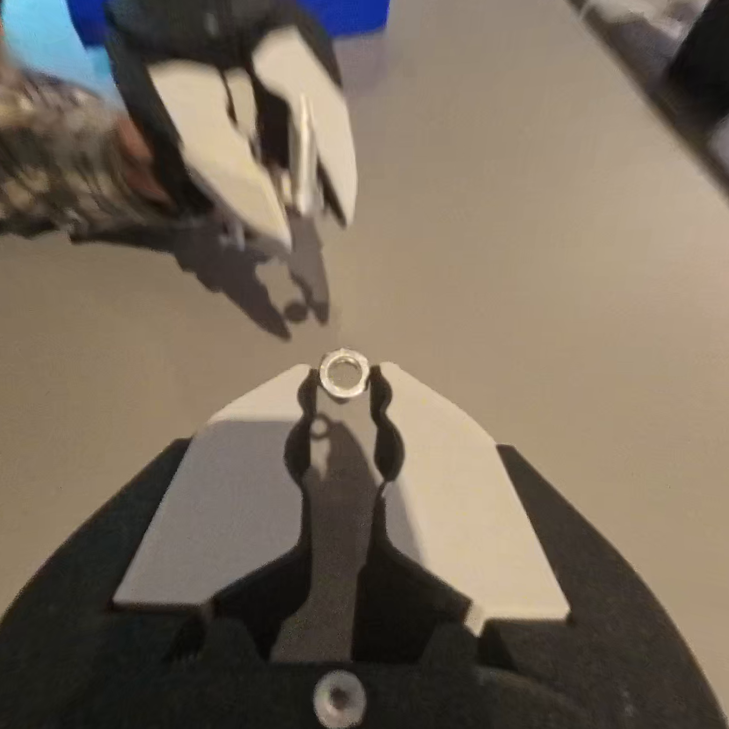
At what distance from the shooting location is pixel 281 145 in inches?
8.28

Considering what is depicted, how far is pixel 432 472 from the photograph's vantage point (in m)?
0.086

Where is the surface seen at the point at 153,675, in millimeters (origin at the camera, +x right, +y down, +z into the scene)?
(-25, 37, 47)

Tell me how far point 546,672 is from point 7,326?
1.209 ft

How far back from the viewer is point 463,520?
0.246 feet

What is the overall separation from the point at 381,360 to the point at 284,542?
227 mm

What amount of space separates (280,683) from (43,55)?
1.966 ft

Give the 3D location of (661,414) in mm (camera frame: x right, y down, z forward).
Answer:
(186, 34, 282)

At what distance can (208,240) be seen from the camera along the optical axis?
0.334 meters

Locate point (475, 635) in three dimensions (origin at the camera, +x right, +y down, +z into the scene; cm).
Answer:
(1.6, 3.9, 5.9)

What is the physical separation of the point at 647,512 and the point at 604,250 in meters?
0.194

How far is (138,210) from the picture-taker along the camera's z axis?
29.1cm

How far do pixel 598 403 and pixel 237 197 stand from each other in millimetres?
245

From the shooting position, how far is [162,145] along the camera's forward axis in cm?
18.8

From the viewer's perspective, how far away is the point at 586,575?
0.220 ft

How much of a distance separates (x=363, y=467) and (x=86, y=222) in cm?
26.4

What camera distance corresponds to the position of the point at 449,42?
463mm

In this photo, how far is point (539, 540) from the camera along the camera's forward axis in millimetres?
72
